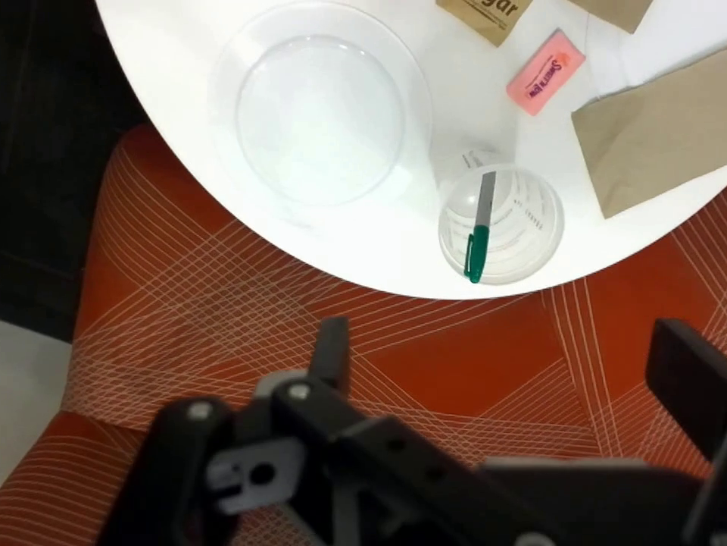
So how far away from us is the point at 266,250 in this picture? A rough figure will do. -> approximately 82cm
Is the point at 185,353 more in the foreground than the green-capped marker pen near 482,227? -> no
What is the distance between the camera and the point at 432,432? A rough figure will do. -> approximately 97cm
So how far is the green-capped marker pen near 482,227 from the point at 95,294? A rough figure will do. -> approximately 68cm
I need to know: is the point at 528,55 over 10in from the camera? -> yes
